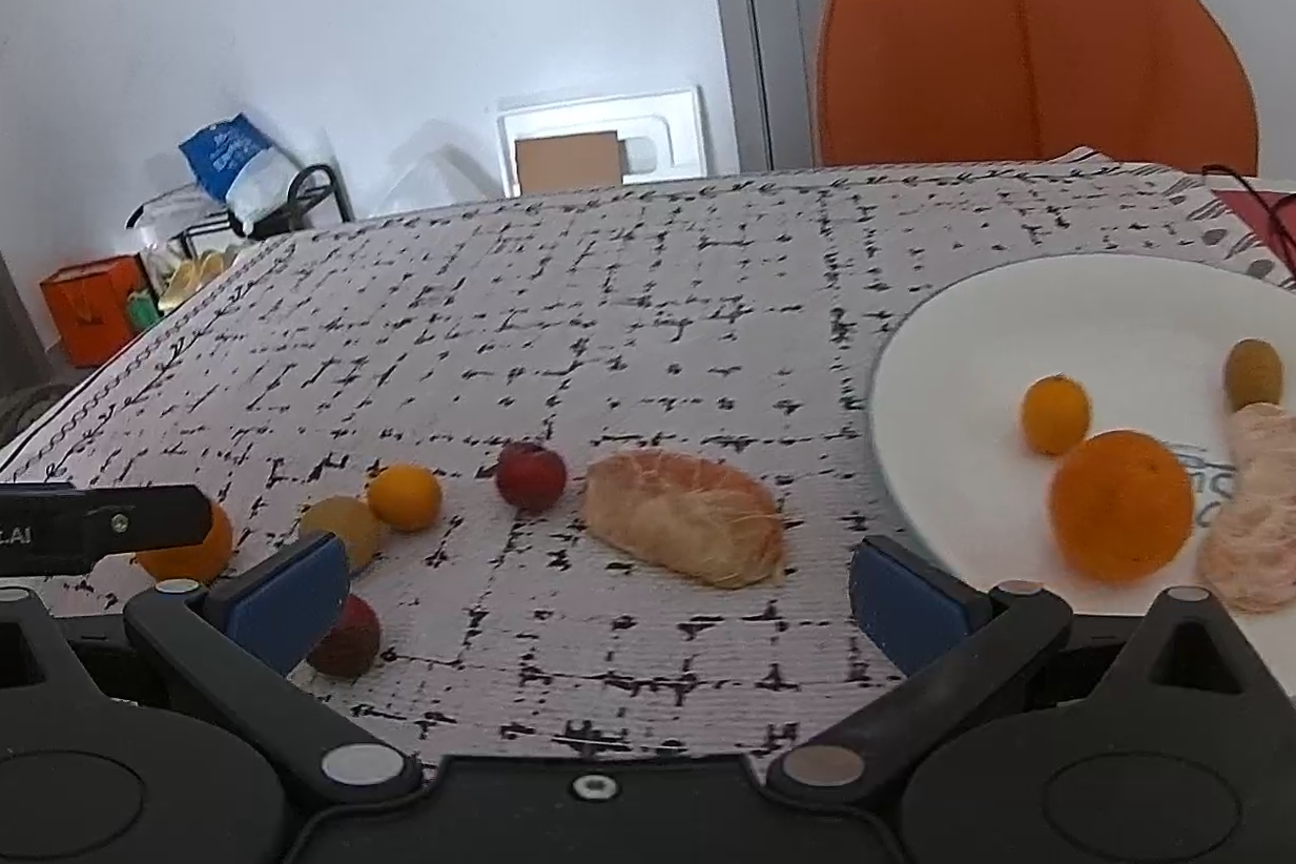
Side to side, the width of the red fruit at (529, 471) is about 2.4cm.
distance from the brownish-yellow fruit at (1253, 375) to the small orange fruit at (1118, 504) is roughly 10.8cm
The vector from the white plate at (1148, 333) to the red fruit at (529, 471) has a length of 23.7cm.
